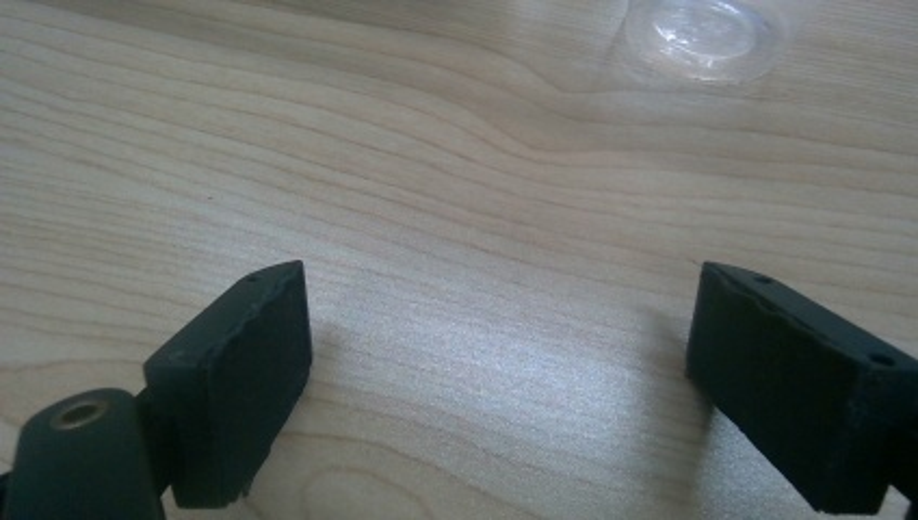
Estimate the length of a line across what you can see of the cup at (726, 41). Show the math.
Physical span ≈ 5.3 cm
Endpoints: (626, 41), (791, 41)
Span in pixels = 791 - 626 = 165 px
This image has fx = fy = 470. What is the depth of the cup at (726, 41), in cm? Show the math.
Distance from the camera = focal length * physical span / span in pixels = 470 * 5.3 / 165 = 15.1 cm
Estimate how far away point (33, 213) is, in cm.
12.1
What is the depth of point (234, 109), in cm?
13.8
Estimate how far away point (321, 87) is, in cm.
14.2
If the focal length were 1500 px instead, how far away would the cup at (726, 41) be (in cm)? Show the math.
Distance from the camera = focal length * physical span / span in pixels = 1500 * 5.3 / 165 = 48.2 cm
